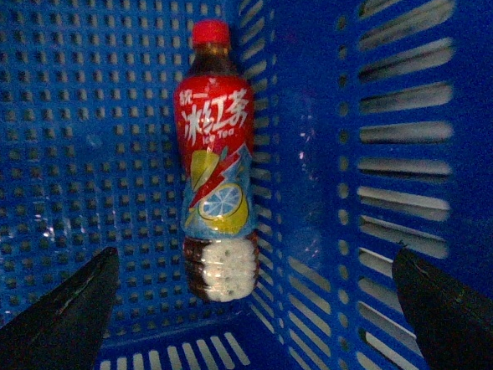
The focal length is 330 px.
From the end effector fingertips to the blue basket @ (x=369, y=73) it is 11.5 cm.
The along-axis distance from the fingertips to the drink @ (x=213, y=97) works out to 16.7 cm.
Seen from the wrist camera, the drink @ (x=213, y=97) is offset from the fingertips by 1.8 cm to the left.
